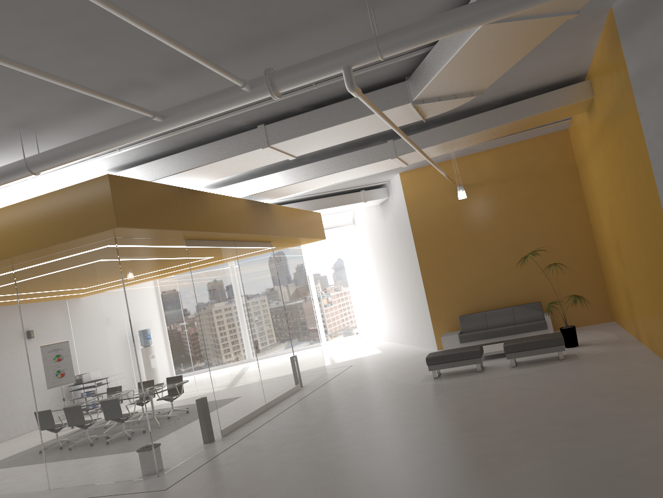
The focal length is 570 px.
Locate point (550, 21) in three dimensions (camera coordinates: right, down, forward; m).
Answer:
(2.15, -2.23, 5.65)

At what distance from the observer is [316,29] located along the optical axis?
5.66m

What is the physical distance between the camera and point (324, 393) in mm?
11434

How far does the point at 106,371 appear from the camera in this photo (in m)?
7.93

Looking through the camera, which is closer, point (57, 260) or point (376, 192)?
point (57, 260)

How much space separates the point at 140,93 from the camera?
631 cm

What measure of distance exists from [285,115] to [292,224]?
497cm

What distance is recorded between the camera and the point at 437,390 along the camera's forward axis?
9468 mm

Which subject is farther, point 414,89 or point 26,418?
point 26,418

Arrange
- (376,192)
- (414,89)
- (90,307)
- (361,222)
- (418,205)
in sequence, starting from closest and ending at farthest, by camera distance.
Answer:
(414,89) < (90,307) < (418,205) < (376,192) < (361,222)

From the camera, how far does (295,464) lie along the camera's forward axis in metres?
6.94

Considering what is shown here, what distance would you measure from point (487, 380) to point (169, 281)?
17.6 ft

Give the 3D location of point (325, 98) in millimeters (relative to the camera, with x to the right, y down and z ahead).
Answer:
(-83, -2020, 7736)

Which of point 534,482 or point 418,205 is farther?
point 418,205

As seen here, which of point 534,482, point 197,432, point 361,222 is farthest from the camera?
point 361,222

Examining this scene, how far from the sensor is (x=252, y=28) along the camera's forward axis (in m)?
5.36

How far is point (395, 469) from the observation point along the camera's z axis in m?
6.03

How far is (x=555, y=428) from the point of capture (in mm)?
6255

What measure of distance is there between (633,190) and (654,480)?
439 cm

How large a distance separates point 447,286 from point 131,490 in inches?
351

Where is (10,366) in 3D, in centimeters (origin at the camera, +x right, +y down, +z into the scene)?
(-475, 173, 848)

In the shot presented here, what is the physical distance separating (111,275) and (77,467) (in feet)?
9.07

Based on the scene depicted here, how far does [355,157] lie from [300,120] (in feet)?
8.45
